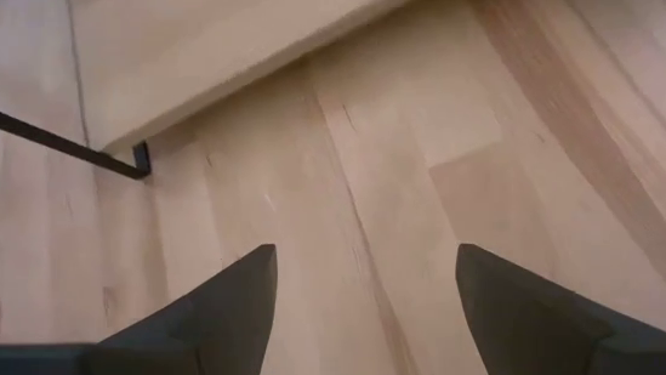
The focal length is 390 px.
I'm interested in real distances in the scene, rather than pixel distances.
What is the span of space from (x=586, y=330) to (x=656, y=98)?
20.3 cm

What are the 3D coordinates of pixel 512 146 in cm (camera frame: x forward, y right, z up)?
(21.7, 9.9, 2.3)

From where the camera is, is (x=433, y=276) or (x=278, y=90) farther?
(x=278, y=90)

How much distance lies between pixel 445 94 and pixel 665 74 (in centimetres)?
11.2

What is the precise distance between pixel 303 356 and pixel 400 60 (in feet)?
0.618

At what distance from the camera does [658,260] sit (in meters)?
0.182

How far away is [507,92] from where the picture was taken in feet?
0.744

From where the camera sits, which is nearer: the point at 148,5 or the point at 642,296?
the point at 642,296

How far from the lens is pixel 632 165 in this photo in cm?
19.7

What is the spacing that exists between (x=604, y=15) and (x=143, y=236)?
0.319 metres

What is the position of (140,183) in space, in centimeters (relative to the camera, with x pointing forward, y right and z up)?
(28.8, -14.0, 0.3)

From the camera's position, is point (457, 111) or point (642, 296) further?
point (457, 111)

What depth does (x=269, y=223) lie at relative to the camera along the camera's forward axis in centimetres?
24.7

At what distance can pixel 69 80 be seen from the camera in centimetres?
34.7

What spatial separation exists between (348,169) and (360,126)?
29mm

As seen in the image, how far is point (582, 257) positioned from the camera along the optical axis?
0.628 feet

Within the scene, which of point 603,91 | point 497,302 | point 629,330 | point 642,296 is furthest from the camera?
point 603,91

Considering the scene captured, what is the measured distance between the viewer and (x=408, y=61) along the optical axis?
0.825 feet

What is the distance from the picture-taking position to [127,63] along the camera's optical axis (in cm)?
26.0

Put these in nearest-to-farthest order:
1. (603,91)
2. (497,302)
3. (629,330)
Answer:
(629,330), (497,302), (603,91)

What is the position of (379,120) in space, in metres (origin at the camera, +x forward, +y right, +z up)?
(0.246, 0.029, 0.041)

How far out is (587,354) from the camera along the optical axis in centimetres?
6.0

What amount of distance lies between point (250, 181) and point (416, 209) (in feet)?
0.358
